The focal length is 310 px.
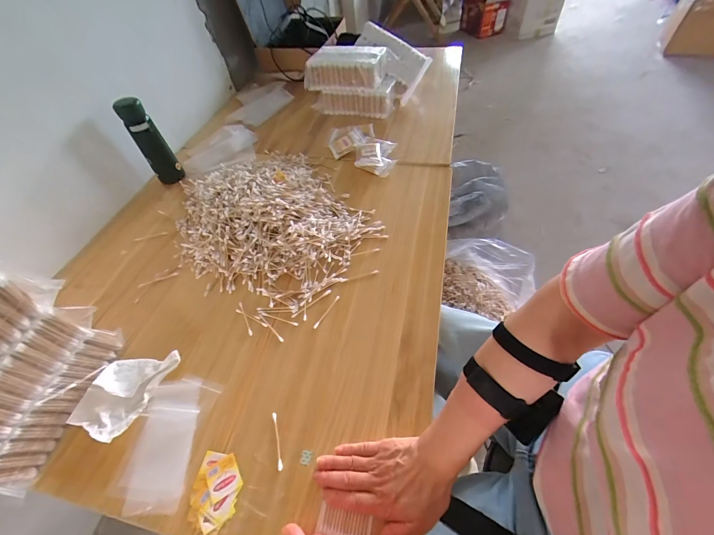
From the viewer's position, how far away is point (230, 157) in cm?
88.6

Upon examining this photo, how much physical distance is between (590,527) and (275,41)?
1.506m

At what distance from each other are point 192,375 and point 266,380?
5.01 inches

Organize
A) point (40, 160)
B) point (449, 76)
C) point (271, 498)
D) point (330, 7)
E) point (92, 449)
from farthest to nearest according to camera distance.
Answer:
point (330, 7) > point (449, 76) > point (40, 160) > point (92, 449) > point (271, 498)

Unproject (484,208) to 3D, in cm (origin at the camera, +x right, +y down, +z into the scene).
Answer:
(50.6, -23.4, 121.8)

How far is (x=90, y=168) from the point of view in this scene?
28.61 inches

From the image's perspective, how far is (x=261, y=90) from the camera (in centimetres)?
104.7

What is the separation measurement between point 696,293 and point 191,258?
0.739 metres

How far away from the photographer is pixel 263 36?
1.159 meters

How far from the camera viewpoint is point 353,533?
0.370m

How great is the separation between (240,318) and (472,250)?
80.7 centimetres

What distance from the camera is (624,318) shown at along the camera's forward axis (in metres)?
0.256

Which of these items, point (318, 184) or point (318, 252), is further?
point (318, 184)

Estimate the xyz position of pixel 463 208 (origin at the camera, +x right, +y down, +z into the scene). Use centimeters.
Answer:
(41.7, -23.1, 119.8)

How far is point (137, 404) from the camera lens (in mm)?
486

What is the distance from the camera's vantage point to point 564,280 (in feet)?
0.975

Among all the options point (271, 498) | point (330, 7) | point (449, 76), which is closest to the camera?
point (271, 498)

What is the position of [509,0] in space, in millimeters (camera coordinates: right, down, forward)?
(946, -1652, 1900)

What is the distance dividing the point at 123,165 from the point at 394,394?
852 millimetres

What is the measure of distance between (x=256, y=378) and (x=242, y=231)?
1.006 ft

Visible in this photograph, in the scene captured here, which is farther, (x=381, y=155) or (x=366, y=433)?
(x=381, y=155)

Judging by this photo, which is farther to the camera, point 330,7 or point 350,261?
point 330,7

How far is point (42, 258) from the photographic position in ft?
2.311
